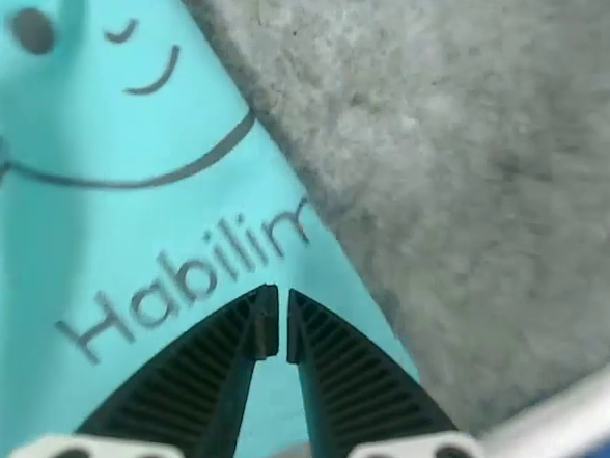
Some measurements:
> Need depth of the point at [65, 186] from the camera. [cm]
Approximately 13.5 centimetres.
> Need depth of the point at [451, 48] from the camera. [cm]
Approximately 13.9 centimetres.
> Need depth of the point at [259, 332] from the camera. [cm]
Approximately 11.7 centimetres.
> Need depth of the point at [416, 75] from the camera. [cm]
Approximately 14.0 centimetres.
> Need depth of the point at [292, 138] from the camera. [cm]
Approximately 14.3 centimetres.
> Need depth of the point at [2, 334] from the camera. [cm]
Approximately 14.2 centimetres.
